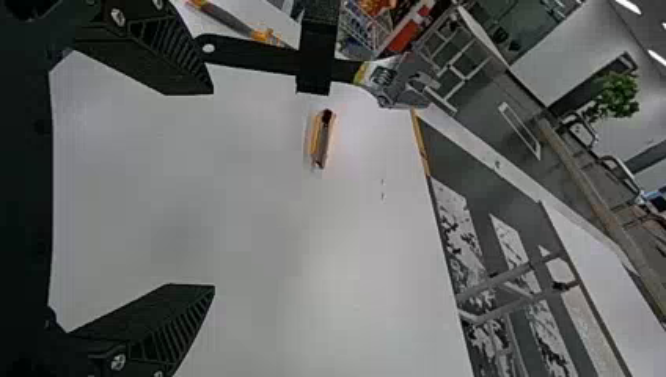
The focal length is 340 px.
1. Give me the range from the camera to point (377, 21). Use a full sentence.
The range from the camera to point (377, 21) is 1.45 meters.
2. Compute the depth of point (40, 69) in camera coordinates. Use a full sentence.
The distance from the camera to point (40, 69) comes out to 0.08 meters.
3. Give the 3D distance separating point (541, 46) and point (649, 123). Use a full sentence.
Going straight from point (541, 46) to point (649, 123) covers 2.62 meters.
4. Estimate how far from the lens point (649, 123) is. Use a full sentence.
In camera coordinates, point (649, 123) has a depth of 6.76 meters.
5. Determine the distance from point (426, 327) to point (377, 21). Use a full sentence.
The distance separating point (426, 327) and point (377, 21) is roughly 1.33 meters.
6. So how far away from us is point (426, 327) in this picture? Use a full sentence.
From where the picture was taken, point (426, 327) is about 0.46 meters away.
